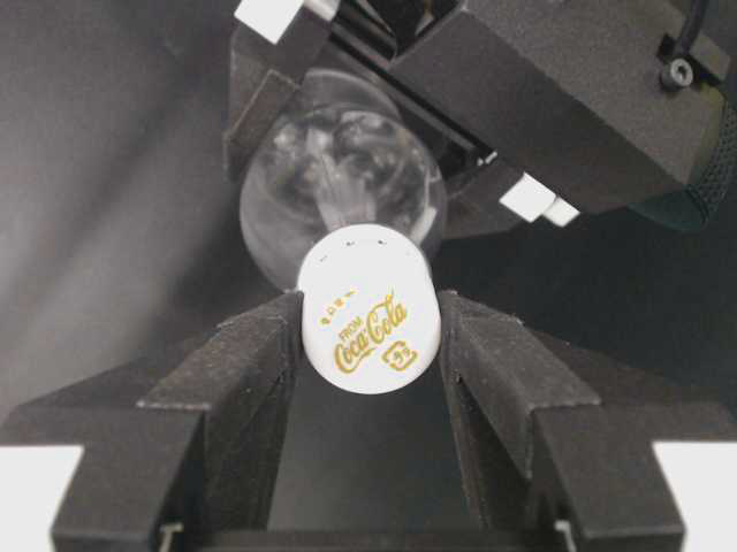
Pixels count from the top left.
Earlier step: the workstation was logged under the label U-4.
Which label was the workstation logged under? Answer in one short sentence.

The workstation was logged under U-4.

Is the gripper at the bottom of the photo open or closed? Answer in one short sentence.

It is partly closed, with a round white cap between its fingers.

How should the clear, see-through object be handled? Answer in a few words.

Hold gently, without squeezing hard.

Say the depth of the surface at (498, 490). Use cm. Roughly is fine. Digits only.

12

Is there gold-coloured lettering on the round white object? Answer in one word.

Yes

